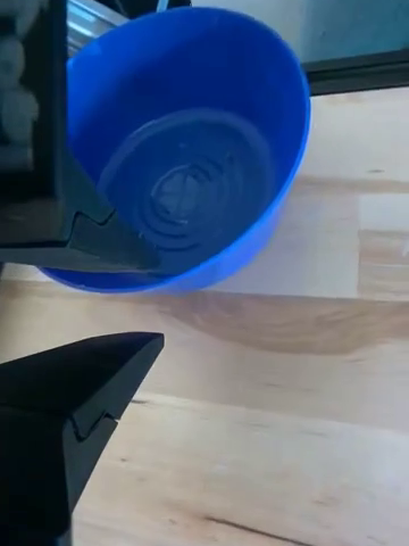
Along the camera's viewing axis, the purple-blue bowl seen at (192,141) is 181 millimetres out.
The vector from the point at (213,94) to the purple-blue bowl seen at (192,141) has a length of 23 millimetres.
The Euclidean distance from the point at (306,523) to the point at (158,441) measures 57 millimetres.
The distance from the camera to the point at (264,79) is 144 millimetres.
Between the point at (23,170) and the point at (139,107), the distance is 165 millimetres.
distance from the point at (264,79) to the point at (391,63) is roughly 64 millimetres
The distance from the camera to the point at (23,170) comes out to 34 millimetres.
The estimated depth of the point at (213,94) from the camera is 173 millimetres.
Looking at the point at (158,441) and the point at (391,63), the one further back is the point at (391,63).
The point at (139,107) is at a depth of 182 millimetres.
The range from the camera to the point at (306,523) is 117 millimetres.
